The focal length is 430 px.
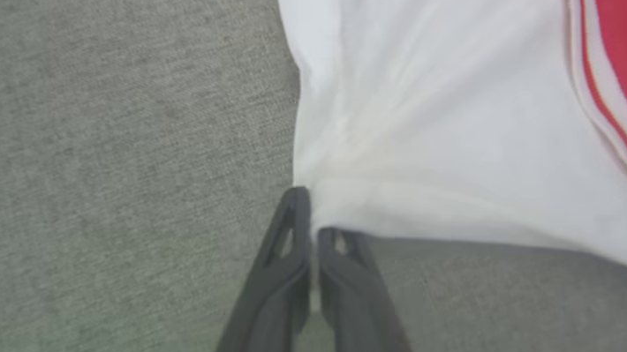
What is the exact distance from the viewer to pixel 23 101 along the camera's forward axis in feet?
0.456

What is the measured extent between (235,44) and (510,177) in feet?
0.311

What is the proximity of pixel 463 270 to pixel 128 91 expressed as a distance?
0.115 m

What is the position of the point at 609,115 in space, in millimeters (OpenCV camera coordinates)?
(91, -19, 127)

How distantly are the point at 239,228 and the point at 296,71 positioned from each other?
0.170ft

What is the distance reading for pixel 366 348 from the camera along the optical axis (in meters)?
0.064

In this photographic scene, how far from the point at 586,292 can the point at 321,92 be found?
9.5cm

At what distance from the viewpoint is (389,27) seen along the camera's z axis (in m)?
0.135

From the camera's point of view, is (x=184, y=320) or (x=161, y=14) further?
(x=161, y=14)

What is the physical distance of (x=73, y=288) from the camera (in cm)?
12.3

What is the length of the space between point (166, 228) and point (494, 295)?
9.6cm

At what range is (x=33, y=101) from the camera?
0.455 feet

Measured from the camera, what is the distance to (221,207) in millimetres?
127

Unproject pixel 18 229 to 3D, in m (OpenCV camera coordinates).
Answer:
(-0.085, 0.016, 0.128)

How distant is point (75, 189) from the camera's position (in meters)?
0.130

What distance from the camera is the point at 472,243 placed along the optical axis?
0.121m

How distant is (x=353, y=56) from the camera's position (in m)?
0.131

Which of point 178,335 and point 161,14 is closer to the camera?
point 178,335

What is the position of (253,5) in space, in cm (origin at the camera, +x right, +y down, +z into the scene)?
(-2.0, -5.7, 14.4)

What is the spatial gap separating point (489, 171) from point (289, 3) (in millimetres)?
81

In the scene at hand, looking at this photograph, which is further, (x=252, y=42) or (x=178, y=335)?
(x=252, y=42)
